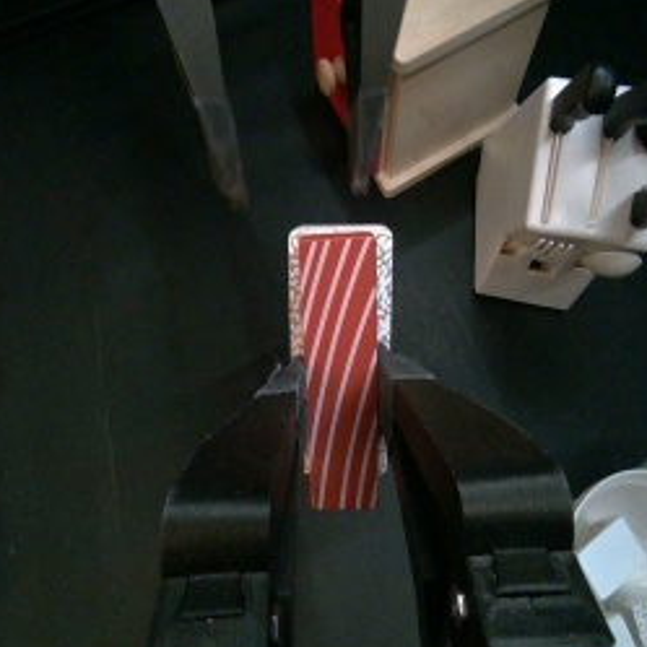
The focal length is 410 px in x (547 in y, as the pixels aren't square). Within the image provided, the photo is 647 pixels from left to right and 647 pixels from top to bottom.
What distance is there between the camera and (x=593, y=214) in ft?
0.72

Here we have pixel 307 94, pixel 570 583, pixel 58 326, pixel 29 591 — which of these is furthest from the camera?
pixel 307 94

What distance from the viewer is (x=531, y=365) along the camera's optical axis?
301mm

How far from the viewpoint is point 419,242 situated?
1.115 ft

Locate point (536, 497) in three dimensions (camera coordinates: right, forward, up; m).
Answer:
(0.038, 0.072, -0.023)

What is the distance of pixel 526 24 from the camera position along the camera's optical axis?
0.30 meters

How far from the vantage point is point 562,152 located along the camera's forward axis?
8.55 inches

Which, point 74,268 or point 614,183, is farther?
point 74,268

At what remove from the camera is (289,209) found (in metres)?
0.36

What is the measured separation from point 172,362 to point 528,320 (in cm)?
27.7

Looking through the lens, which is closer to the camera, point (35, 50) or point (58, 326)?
point (58, 326)

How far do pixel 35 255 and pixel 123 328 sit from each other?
11.0cm

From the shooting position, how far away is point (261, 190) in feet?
1.21

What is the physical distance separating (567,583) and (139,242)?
0.36 metres

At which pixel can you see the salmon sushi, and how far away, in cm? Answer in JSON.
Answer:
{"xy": [341, 357], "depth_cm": 13.3}

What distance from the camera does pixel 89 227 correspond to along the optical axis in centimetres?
36.6

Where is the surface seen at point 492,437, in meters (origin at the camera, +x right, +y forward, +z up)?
(0.035, 0.085, -0.018)

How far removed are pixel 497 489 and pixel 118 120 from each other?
45.0cm
